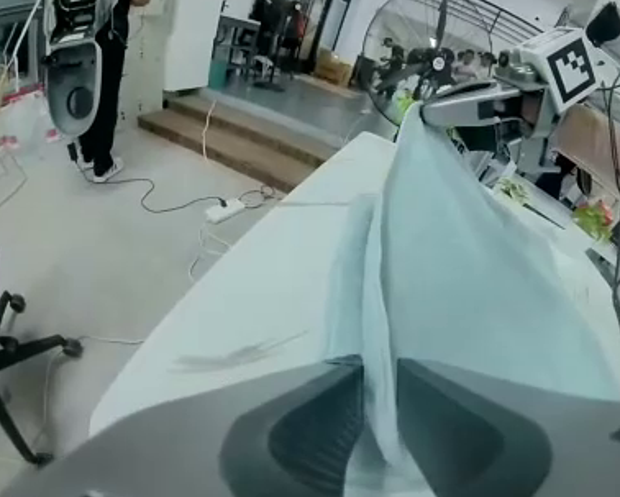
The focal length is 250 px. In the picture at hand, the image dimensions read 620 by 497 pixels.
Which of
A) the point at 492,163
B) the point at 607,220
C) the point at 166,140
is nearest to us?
the point at 607,220

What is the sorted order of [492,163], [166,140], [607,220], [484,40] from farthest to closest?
[166,140] → [492,163] → [484,40] → [607,220]

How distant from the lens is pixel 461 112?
195mm

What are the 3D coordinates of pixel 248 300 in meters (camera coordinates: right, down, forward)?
(-0.043, 0.036, 0.173)

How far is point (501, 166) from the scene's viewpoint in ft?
4.25

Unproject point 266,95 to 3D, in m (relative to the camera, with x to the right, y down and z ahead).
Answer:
(-0.546, -1.662, 2.541)

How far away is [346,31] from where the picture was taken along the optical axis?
15.859 feet

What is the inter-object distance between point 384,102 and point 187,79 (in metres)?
2.09

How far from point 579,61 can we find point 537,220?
1.603 ft

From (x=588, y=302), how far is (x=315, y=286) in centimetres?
46.1

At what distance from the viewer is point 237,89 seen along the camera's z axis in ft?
8.26

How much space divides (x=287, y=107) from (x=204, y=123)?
2.719 ft

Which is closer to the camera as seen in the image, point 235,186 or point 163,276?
point 163,276

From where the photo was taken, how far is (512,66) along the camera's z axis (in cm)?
16.8

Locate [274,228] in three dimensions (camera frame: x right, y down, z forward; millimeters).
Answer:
(-33, -18, 233)

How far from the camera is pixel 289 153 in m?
1.88

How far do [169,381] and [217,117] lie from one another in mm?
2315

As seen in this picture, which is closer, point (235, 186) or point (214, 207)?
point (214, 207)

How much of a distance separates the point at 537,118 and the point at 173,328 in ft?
1.13

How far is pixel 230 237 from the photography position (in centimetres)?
128.7

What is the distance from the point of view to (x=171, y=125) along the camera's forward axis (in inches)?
75.87

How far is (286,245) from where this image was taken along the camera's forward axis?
22.0 cm

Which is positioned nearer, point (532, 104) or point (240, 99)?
point (532, 104)
